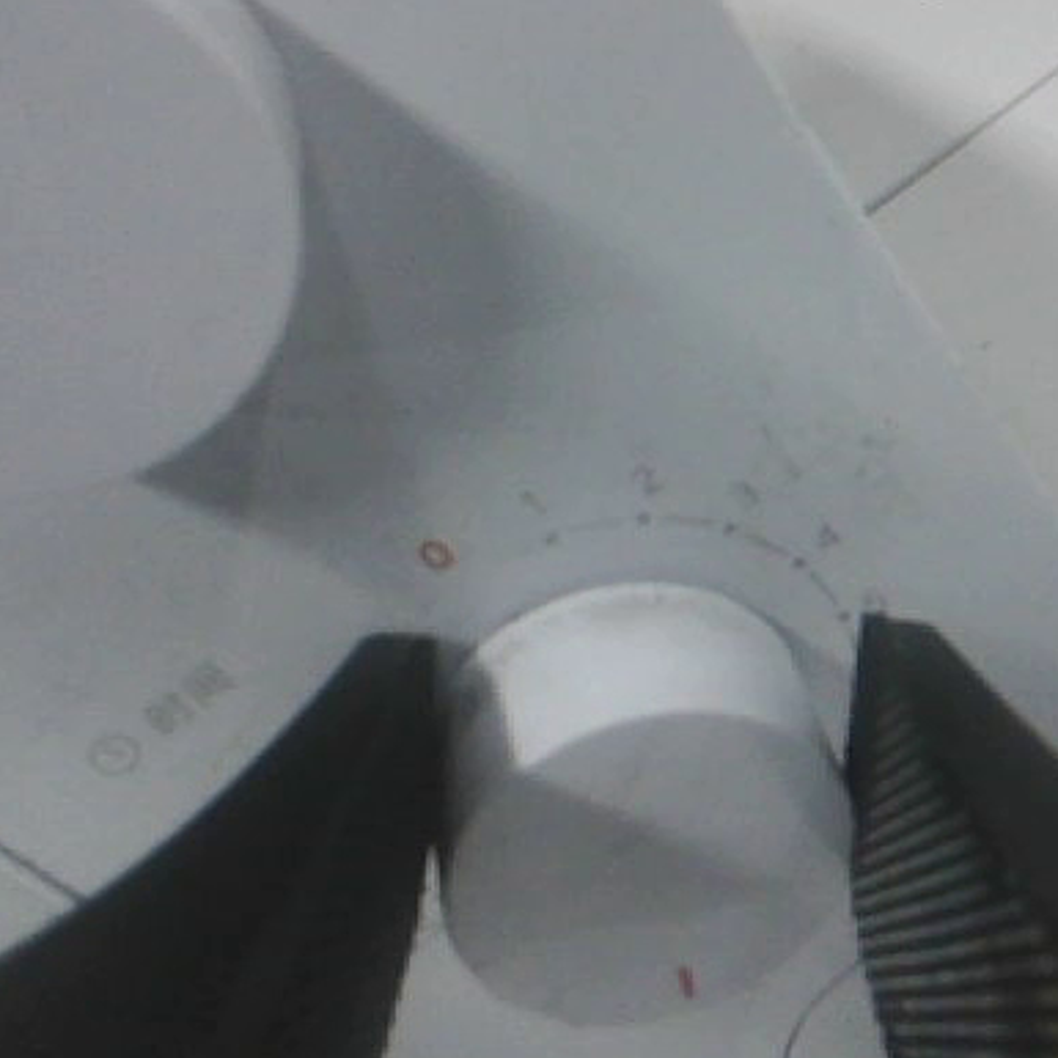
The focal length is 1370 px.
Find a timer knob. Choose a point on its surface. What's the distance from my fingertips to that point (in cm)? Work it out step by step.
Where the fingertips would meet: at (637, 729), depth ≈ 12.0 cm
Timer knob: at (630, 828), depth ≈ 11.1 cm
Forward = object depth − fingertip depth = 11.1 − 12.0 = -0.9 cm
Right of the fingertips ≈ -0.1 cm
Down from the fingertips ≈ 0.6 cm
Straight-line distance = √(forward² + right² + down²) = √((-0.9)² + (-0.1)² + 0.6²) = 1.1 cm
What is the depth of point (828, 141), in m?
0.475
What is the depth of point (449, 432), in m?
0.121
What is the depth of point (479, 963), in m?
0.116
